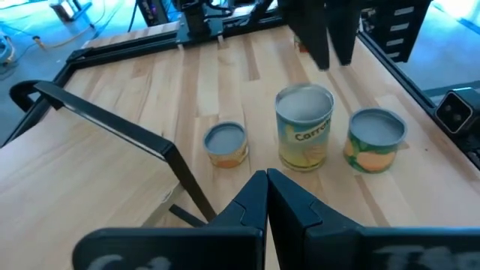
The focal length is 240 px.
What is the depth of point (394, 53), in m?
0.70
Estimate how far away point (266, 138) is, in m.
0.38
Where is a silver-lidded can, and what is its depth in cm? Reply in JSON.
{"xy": [304, 100], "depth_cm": 28.5}
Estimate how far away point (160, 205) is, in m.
0.16
